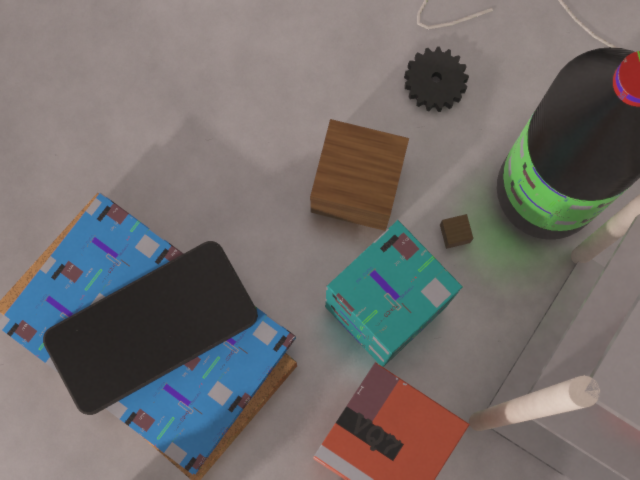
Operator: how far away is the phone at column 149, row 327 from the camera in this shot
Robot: ~97cm
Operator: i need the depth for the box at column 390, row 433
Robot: ~81cm
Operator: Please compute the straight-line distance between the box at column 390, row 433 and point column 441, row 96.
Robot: ~36cm
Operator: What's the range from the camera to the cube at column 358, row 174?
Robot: ~100cm
